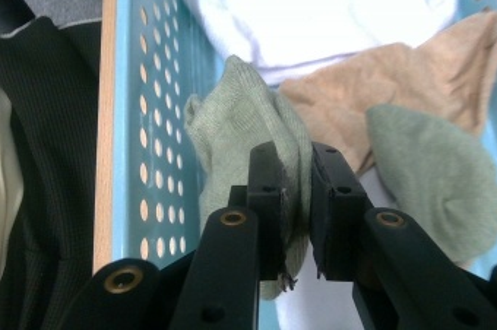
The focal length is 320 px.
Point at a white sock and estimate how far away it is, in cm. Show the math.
Pixel: (317, 16)
Opposite edges: (206, 32), (436, 32)
Size in pixels = 436 − 206 = 230 px
Actual size ≈ 15.0 cm
Distance from the camera = focal length × actual size ÷ size in pixels = 320 × 15.0 ÷ 230 = 20.9 cm
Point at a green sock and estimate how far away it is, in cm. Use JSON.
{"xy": [244, 119], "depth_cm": 11.7}
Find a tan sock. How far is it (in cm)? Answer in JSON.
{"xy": [420, 75], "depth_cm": 18.9}
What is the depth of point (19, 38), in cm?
25.8
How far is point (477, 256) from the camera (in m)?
0.153
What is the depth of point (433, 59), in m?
0.197
